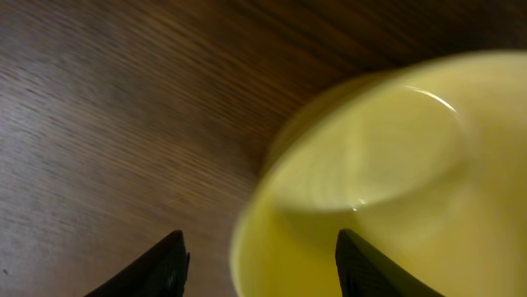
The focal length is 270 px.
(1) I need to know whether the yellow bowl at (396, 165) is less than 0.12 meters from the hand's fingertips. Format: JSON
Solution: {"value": true}
